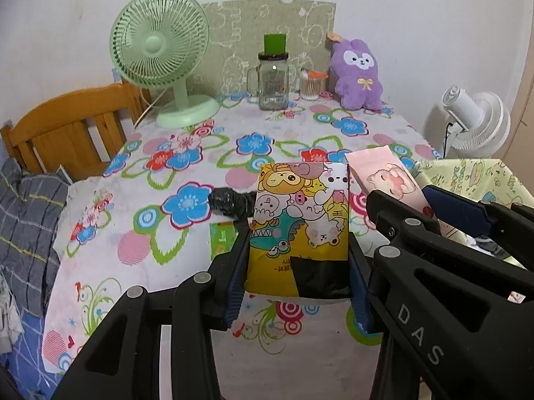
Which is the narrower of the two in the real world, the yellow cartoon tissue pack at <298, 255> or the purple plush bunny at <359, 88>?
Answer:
yellow cartoon tissue pack
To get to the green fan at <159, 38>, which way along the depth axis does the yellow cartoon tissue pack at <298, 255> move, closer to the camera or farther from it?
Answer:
farther
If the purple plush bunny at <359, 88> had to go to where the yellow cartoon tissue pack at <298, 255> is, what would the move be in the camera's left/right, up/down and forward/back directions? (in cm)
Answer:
left: 16.1, down: 25.4, back: 45.4
